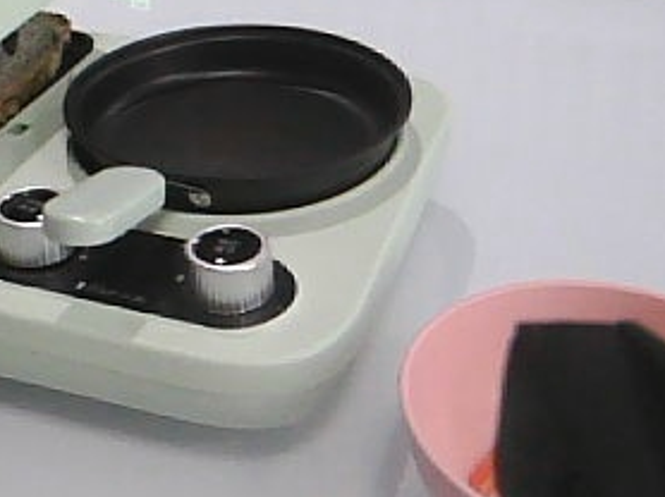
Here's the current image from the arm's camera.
What's the distance between the breakfast maker at (17,197) and the white table at (663,123)?
39.8 cm

How far is the pink bowl at (470,373) from me, looking through this camera?
44.2 cm

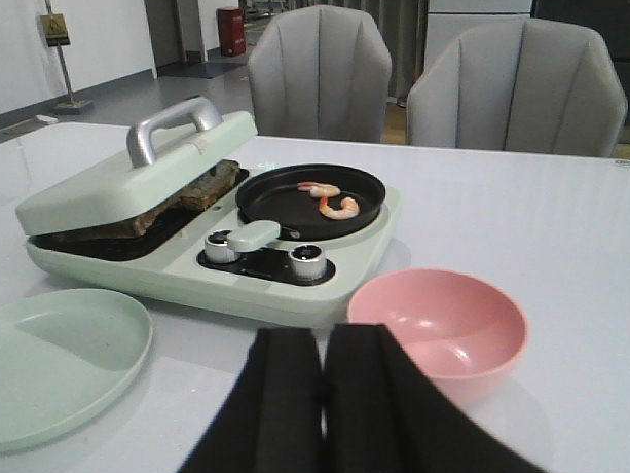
What's the distance between the pink bowl at (439,324) and the surface at (95,387)?
28.7 cm

How far is the pink bowl at (439,324) from me, looking through this camera?
44.1 cm

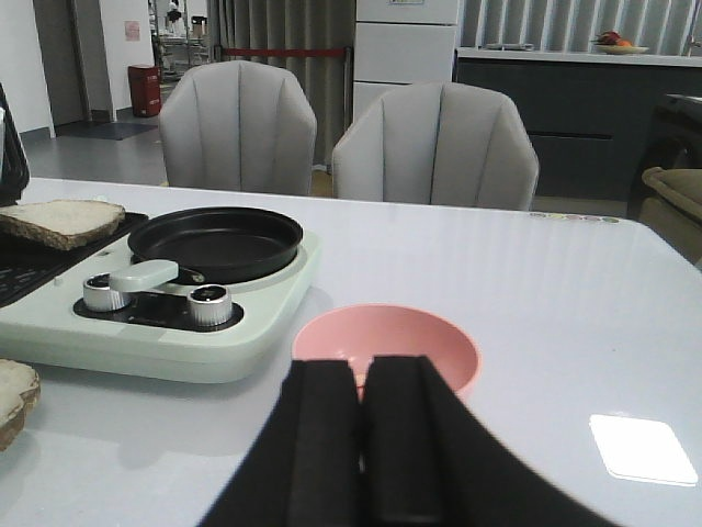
What's the distance between the pink bowl at (387,345) and the surface at (432,137)?
98.9 cm

How far is the pink bowl at (387,345) from me, looking through this camera?
43.3 cm

